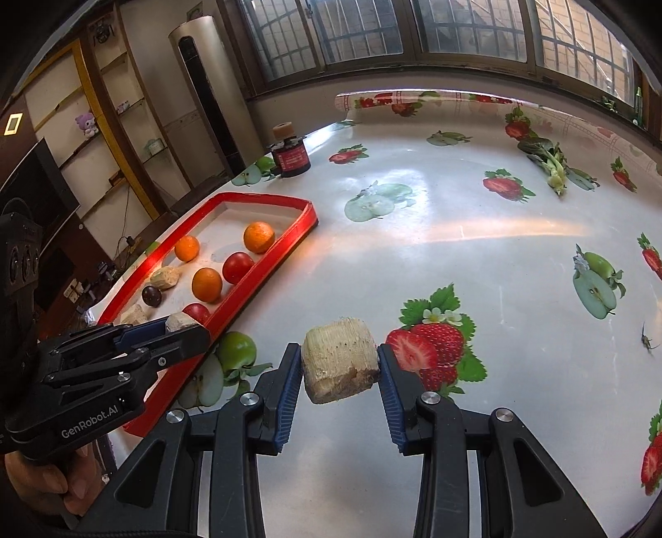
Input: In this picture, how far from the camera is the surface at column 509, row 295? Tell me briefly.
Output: The depth is 6.8 in.
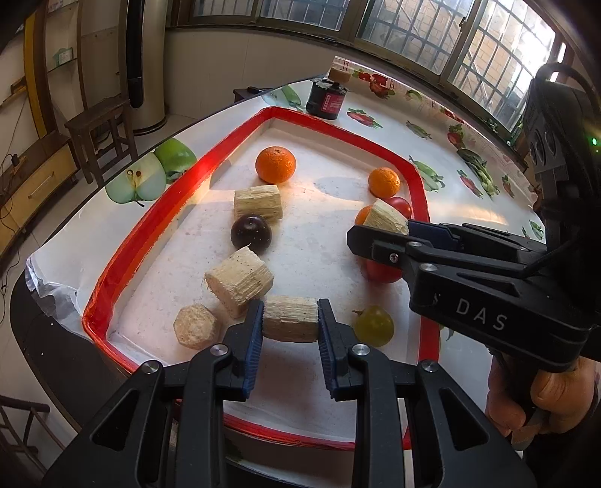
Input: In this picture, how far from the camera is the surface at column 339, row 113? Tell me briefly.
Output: The depth is 14.8 in.
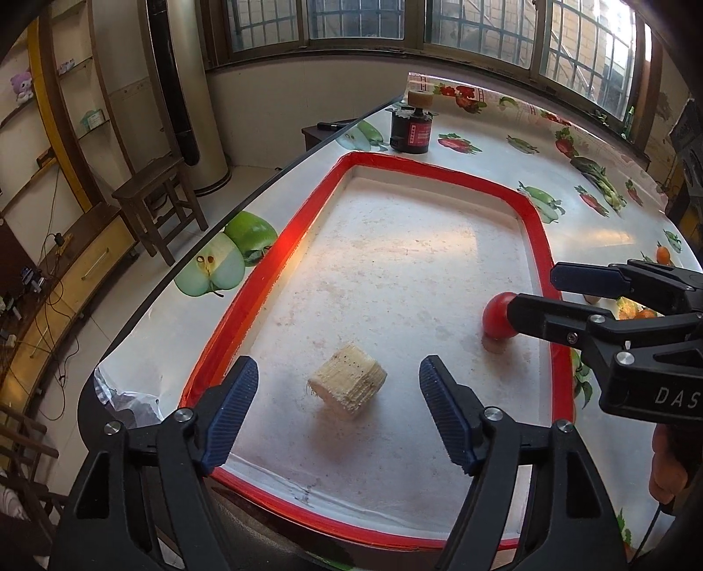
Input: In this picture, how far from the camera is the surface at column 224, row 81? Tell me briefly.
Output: The depth is 51.8 in.
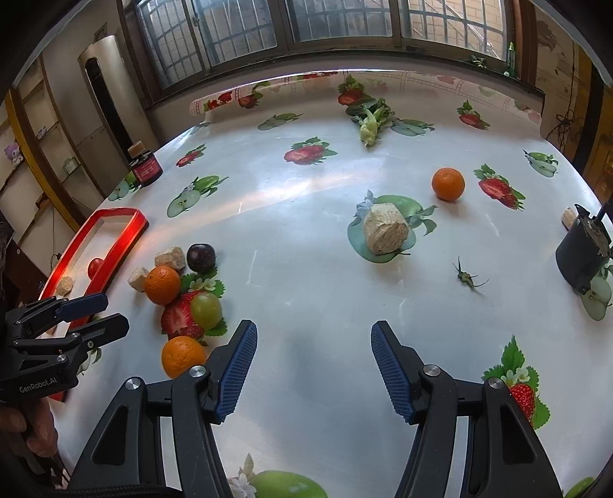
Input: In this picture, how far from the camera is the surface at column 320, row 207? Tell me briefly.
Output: The depth is 9.1 in.
